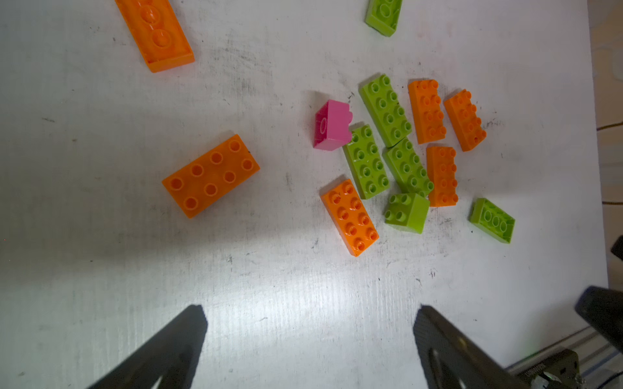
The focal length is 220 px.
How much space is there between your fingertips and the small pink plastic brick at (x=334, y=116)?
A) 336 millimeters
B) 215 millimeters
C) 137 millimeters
C
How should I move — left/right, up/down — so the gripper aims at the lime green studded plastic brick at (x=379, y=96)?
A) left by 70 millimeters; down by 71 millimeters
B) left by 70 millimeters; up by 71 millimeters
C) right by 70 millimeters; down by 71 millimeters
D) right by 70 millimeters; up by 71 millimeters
D
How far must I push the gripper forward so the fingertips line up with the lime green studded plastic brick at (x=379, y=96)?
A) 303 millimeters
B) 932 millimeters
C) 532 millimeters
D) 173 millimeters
D
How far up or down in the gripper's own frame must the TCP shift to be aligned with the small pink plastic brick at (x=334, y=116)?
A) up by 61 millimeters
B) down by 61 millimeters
A
